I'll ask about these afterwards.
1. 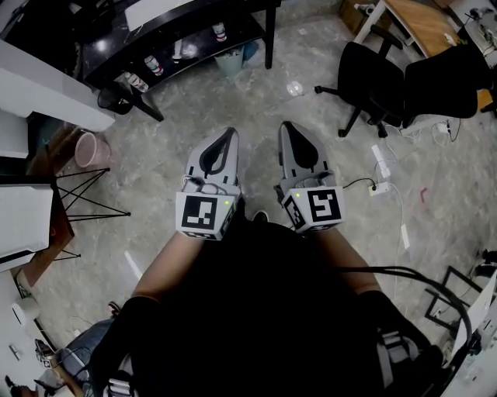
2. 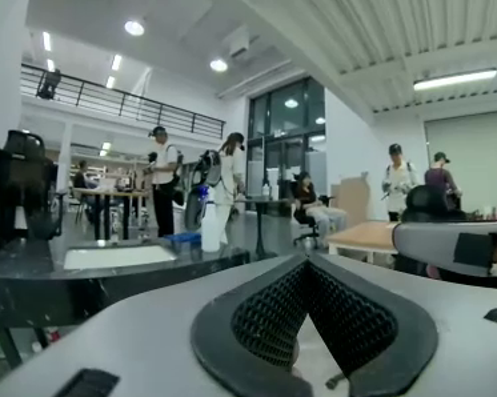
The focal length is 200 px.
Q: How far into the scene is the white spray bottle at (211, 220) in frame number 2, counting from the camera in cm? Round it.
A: 97
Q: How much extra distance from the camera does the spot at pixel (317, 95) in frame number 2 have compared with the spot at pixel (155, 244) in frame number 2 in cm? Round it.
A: 417
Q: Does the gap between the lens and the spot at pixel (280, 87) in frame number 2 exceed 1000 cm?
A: no
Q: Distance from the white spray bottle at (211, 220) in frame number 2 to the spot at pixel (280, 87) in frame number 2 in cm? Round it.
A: 678
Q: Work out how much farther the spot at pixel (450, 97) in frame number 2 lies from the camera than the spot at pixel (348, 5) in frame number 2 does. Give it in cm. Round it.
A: 115
